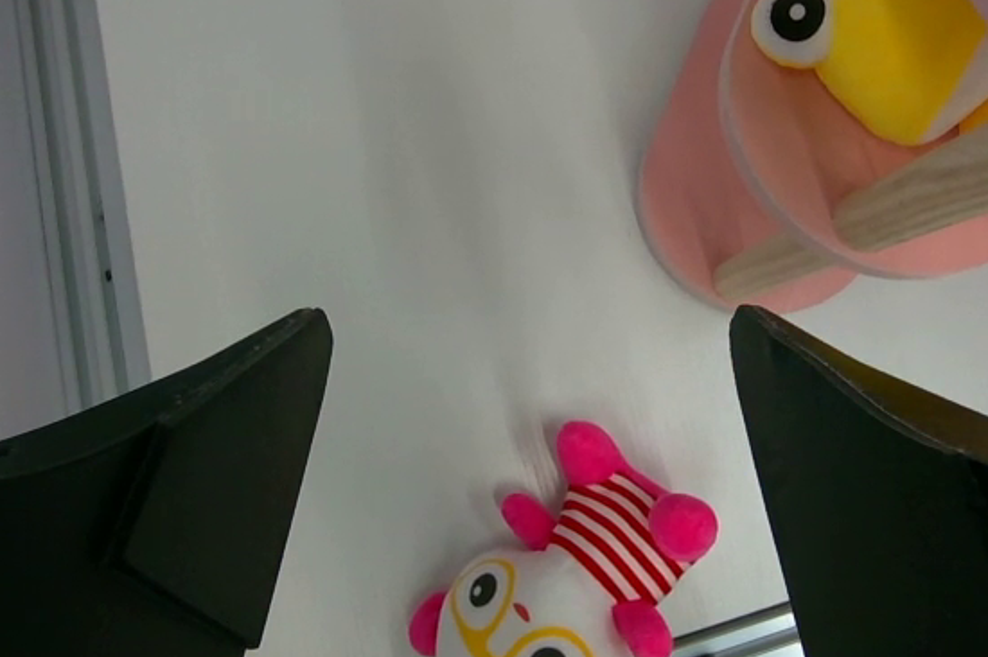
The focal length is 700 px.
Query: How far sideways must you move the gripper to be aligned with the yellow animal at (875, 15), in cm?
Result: Right by 14.3 centimetres
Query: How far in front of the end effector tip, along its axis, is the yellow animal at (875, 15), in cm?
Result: Around 17.6 centimetres
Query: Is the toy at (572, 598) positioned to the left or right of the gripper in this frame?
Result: Right
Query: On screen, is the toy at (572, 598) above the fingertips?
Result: No
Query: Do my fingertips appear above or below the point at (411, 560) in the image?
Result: Above
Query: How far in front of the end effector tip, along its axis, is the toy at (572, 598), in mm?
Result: Around 14 millimetres
